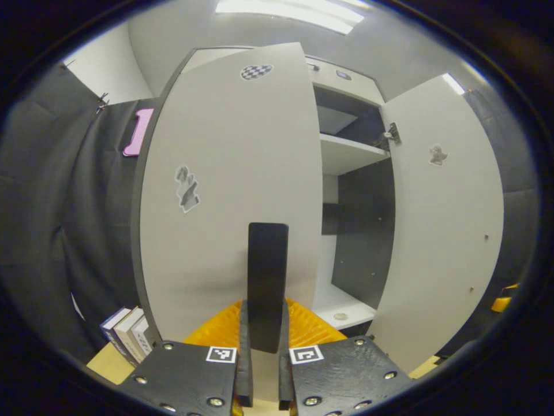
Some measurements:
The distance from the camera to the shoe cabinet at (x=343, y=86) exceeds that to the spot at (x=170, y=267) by 5.1 inches.
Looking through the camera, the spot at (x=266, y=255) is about 5.7 inches away.
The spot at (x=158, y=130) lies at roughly 8.9 inches from the camera.
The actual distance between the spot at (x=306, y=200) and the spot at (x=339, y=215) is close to 16.9 inches.
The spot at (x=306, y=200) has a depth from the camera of 8.3 inches.
